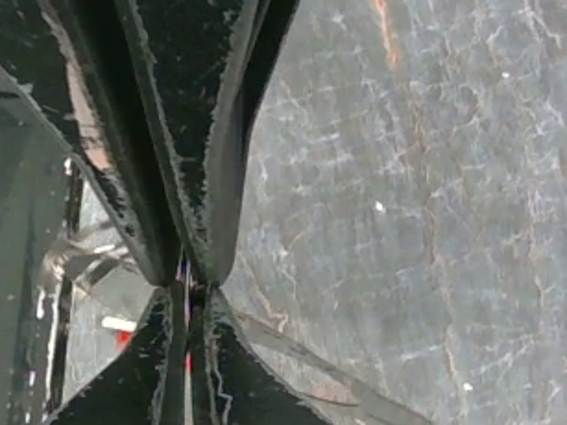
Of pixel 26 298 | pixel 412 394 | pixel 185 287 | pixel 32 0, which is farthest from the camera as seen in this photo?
pixel 412 394

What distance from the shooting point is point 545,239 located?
1.489ft

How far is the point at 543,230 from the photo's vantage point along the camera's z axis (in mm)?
455

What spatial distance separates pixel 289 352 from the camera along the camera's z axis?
1.376 feet

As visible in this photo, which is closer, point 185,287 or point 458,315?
point 185,287

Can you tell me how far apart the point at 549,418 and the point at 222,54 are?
1.290 ft

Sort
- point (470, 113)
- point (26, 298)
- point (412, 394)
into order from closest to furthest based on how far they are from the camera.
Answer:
point (26, 298) < point (412, 394) < point (470, 113)

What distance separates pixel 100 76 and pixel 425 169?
36.0 cm

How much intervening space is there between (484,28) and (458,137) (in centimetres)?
6.6

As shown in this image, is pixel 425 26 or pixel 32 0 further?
pixel 425 26

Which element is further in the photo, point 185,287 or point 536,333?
point 536,333

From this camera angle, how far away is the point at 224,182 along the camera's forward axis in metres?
0.13

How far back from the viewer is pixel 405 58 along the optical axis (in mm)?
456

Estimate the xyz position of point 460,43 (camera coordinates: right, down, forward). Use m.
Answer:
(0.099, -0.095, 0.463)

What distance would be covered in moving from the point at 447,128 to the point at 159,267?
0.34 meters

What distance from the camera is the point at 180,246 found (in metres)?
0.14

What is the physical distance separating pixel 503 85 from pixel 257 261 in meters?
0.17

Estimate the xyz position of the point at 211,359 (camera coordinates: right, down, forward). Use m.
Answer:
(-0.010, 0.019, 0.104)

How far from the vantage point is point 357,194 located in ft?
1.44

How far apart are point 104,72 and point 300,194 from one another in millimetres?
333

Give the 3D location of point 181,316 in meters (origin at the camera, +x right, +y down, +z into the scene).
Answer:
(-0.016, 0.016, 0.124)

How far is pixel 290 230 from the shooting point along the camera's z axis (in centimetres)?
43.1

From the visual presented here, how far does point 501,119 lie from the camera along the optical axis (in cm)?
46.0
